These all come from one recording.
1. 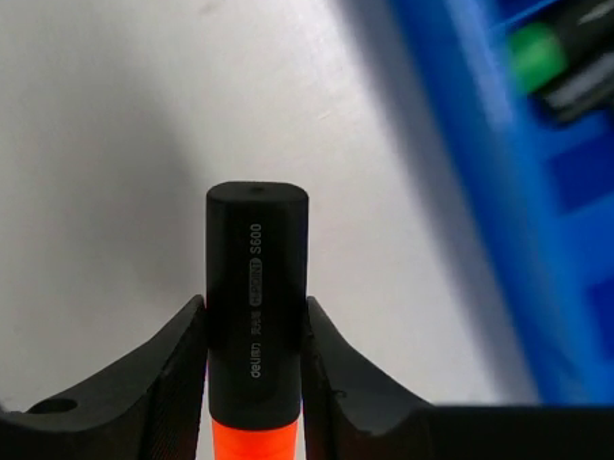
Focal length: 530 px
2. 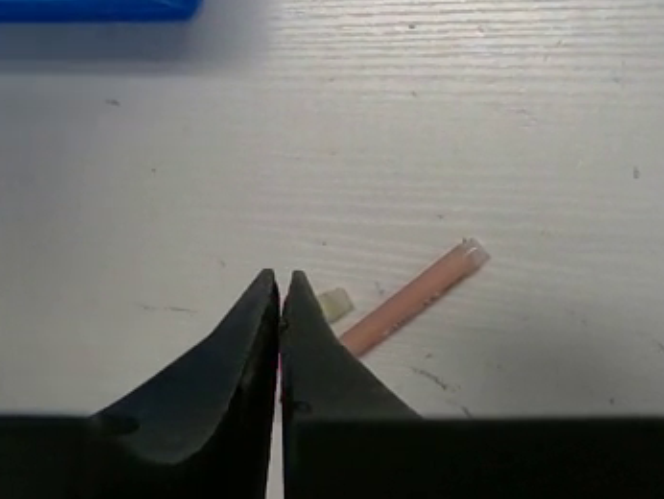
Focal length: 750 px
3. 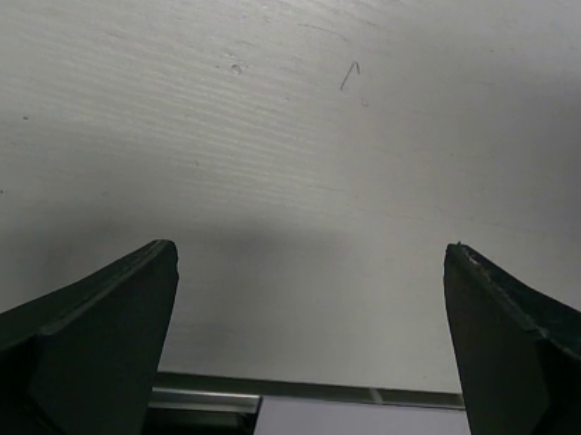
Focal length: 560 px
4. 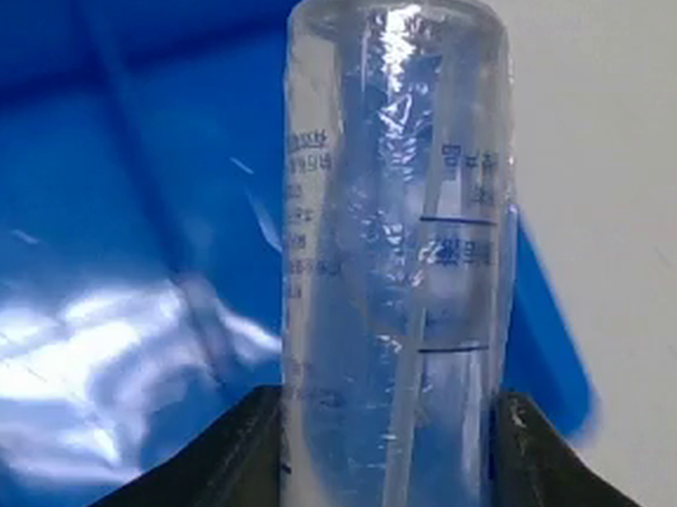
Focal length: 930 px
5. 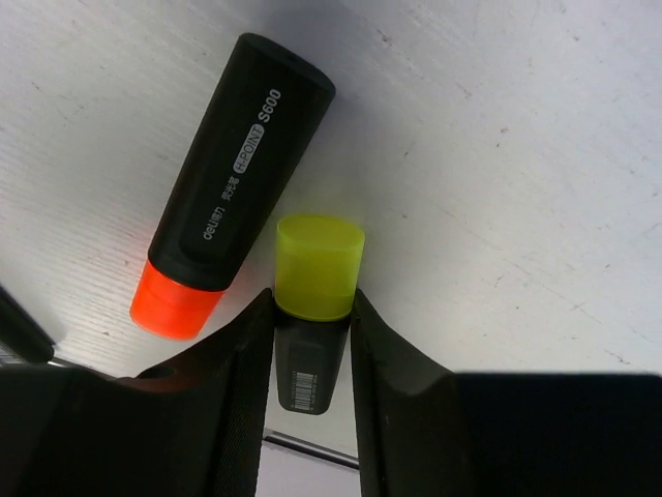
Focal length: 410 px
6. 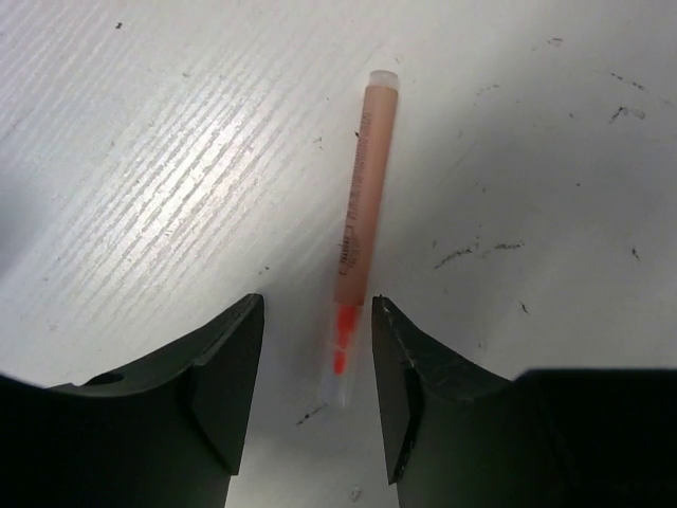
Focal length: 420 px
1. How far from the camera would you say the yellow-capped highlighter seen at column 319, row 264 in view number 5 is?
From the look of it, the yellow-capped highlighter seen at column 319, row 264 in view number 5 is 11.7 cm from the camera.
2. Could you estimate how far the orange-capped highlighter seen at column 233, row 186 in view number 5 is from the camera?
The orange-capped highlighter seen at column 233, row 186 in view number 5 has a depth from the camera of 10.3 cm.
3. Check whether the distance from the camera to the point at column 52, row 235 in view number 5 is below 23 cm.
yes
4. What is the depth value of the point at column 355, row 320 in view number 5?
The image puts the point at column 355, row 320 in view number 5 at a depth of 11.9 cm.
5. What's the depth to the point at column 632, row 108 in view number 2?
Seen from the camera, the point at column 632, row 108 in view number 2 lies at a depth of 27.7 cm.
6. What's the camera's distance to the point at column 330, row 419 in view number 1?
The point at column 330, row 419 in view number 1 lies at roughly 6.6 cm from the camera.
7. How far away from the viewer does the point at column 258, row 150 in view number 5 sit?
The distance from the camera to the point at column 258, row 150 in view number 5 is 9.7 cm.
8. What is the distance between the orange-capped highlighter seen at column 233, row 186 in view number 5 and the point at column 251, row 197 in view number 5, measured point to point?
The point at column 251, row 197 in view number 5 lies at a distance from the orange-capped highlighter seen at column 233, row 186 in view number 5 of about 0.6 cm.
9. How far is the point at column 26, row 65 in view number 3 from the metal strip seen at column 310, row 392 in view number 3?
The estimated distance from the metal strip seen at column 310, row 392 in view number 3 to the point at column 26, row 65 in view number 3 is 18.4 cm.
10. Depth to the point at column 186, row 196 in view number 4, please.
Seen from the camera, the point at column 186, row 196 in view number 4 lies at a depth of 34.3 cm.
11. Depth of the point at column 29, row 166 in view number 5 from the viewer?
The distance from the camera to the point at column 29, row 166 in view number 5 is 11.8 cm.
